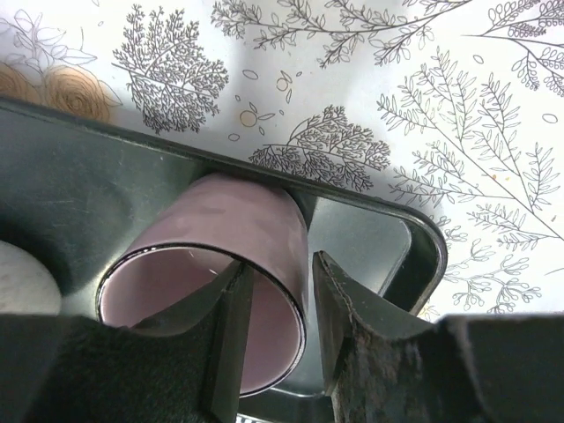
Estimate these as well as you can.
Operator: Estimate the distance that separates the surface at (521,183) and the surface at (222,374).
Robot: 184 mm.
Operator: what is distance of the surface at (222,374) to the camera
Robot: 76 mm.
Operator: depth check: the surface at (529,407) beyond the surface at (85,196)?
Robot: No.
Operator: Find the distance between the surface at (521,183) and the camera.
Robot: 183 mm.
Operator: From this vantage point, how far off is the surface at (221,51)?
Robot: 167 mm.
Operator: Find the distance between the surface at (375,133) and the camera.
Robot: 179 mm.
